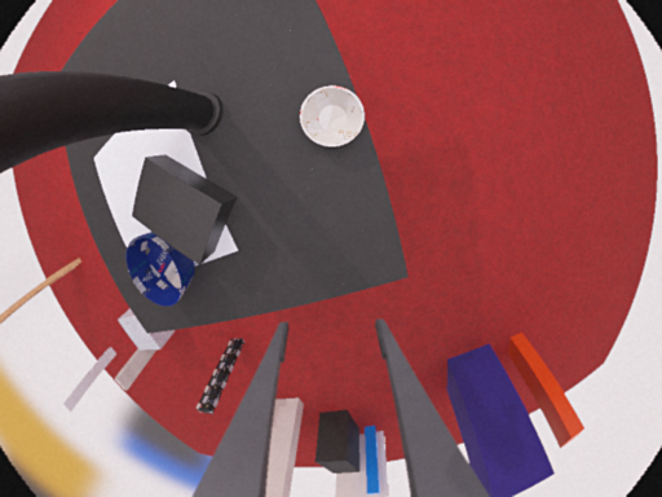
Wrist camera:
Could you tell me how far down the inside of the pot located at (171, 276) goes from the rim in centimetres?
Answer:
6.9 cm
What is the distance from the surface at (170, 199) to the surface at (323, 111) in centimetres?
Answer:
32.5 cm
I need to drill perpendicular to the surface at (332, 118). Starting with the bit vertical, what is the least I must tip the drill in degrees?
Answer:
0°
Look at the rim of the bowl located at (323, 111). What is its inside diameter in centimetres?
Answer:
9.8 cm
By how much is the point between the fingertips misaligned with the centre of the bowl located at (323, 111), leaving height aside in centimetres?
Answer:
13.6 cm
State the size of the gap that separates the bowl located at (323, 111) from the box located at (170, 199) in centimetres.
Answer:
18.1 cm
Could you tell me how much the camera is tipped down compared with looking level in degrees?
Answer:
67°
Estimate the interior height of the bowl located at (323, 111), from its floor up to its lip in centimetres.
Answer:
2.9 cm
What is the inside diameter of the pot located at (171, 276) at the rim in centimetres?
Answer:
17.6 cm
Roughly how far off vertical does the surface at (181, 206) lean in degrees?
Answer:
90°
